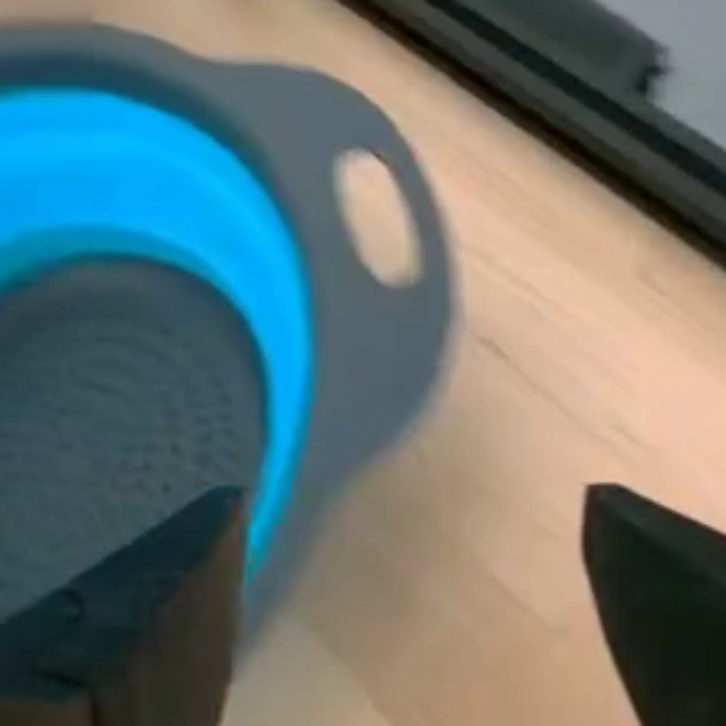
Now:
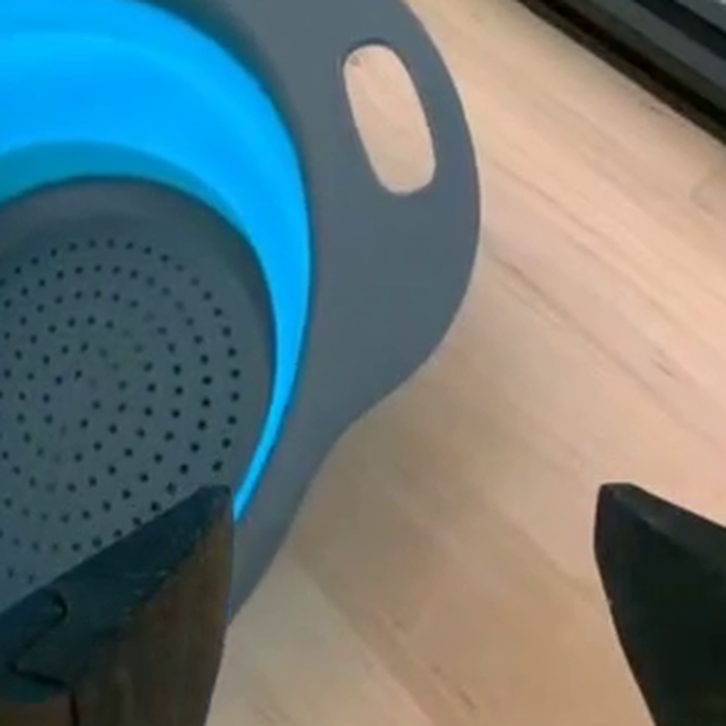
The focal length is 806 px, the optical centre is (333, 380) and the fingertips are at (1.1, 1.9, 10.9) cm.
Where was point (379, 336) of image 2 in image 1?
[373, 409]
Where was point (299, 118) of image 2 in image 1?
[294, 210]
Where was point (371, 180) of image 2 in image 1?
[358, 263]
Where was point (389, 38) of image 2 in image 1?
[375, 146]
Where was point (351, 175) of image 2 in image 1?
[341, 259]
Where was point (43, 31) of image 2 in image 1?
[63, 128]
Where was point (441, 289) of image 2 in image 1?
[422, 360]
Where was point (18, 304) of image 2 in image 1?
[29, 371]
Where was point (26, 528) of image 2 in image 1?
[28, 575]
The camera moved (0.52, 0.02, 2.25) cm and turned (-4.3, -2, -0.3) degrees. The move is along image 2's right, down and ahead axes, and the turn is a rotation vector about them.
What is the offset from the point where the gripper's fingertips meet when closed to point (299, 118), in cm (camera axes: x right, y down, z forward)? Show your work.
Match in image 1: (294, 210)
Lens distortion: small, but there's too little parallax to triangulate reliably
Depth by eye ~ 16.0 cm
Right of the camera = (x - centre x) * depth / focal length = (299 - 333) * 16.0 / 806 = -0.7 cm
Down from the camera = (y - centre y) * depth / focal length = (118 - 380) * 16.0 / 806 = -5.2 cm
Offset = (right, down, depth) - fingertips = (-0.7, -5.2, 16.0) - (1.1, 1.9, 10.9) = (-1.8, -7.1, 5.1) cm
Is that point where the fingertips would close? no
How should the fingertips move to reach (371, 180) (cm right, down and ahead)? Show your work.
Match in image 1: (358, 263)
Lens distortion: small, but there's too little parallax to triangulate reliably
Depth by eye ~ 15.4 cm
Right of the camera = (x - centre x) * depth / focal length = (371 - 333) * 15.4 / 806 = 0.7 cm
Down from the camera = (y - centre y) * depth / focal length = (180 - 380) * 15.4 / 806 = -3.8 cm
Offset = (right, down, depth) - fingertips = (0.7, -3.8, 15.4) - (1.1, 1.9, 10.9) = (-0.4, -5.7, 4.5) cm
Is that point where the fingertips would close? no
